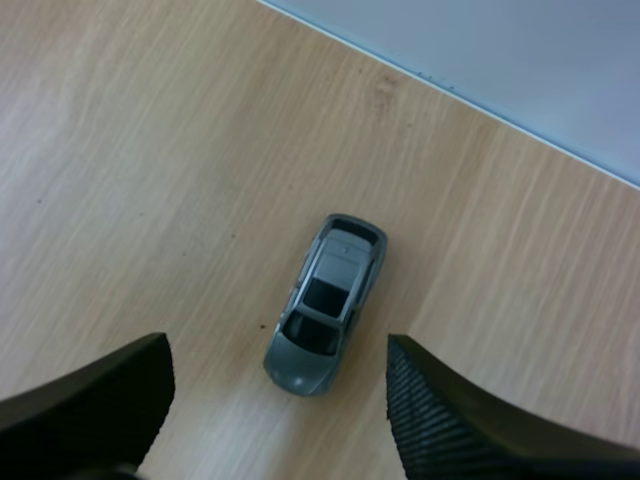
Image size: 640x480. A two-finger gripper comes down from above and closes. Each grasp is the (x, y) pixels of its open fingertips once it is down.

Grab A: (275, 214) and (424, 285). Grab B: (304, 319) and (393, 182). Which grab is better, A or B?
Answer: A

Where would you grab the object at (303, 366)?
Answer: [[267, 278], [384, 329]]

